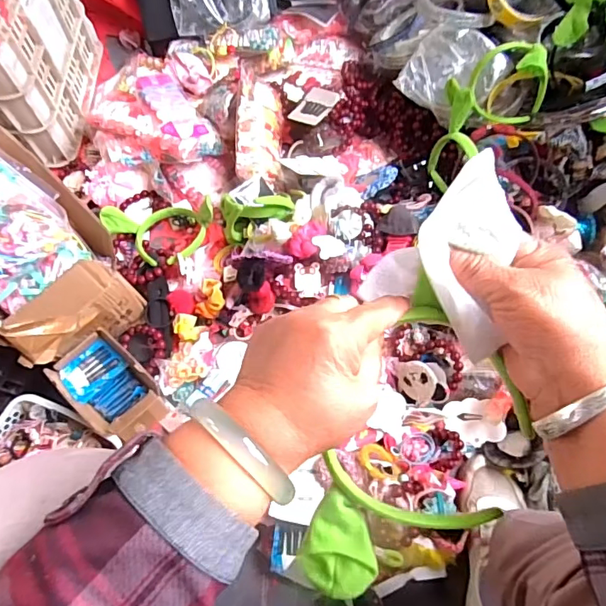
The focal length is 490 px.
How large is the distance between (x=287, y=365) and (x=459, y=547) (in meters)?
0.55

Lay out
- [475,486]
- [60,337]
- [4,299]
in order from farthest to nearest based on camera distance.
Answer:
1. [475,486]
2. [60,337]
3. [4,299]

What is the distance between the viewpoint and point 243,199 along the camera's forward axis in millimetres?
841

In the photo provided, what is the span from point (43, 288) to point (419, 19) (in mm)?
777

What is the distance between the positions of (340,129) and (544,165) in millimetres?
370

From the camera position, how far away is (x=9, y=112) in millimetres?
803

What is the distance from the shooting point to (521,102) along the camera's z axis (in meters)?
0.88

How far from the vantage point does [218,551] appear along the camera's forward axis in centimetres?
23.4

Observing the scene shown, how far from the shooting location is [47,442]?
2.183 feet

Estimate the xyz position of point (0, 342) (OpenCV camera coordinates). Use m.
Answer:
(-0.370, 0.048, 0.579)

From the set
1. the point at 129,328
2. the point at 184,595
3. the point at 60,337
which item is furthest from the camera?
the point at 129,328

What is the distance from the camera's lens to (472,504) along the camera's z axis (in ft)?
2.26

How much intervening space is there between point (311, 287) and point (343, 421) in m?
0.54

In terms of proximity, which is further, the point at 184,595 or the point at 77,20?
the point at 77,20

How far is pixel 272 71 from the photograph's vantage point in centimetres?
98.2

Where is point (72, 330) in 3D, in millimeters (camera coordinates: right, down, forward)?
(-306, 36, 632)

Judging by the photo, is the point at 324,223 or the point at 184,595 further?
the point at 324,223

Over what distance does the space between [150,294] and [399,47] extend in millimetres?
624

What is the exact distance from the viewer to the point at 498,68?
841 mm

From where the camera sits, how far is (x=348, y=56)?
1017mm

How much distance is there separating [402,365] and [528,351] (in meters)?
0.50

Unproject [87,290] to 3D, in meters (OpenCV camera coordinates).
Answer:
(-0.279, -0.016, 0.618)

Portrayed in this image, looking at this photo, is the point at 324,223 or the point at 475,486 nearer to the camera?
the point at 475,486
